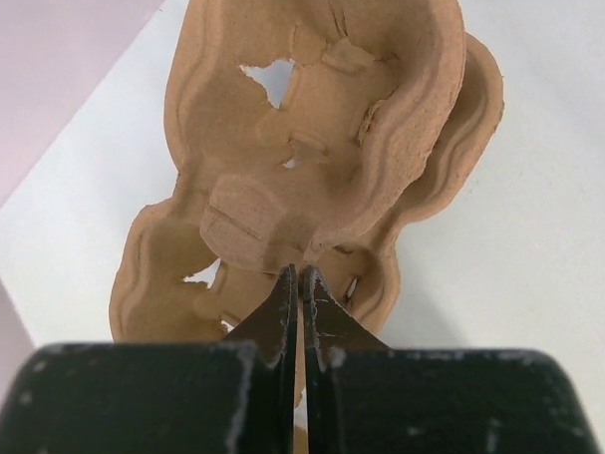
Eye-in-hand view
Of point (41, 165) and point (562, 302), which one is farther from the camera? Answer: Point (41, 165).
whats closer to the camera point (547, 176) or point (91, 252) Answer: Point (547, 176).
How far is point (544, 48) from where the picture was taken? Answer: About 21.7 cm.
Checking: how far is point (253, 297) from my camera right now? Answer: About 16.2 cm.
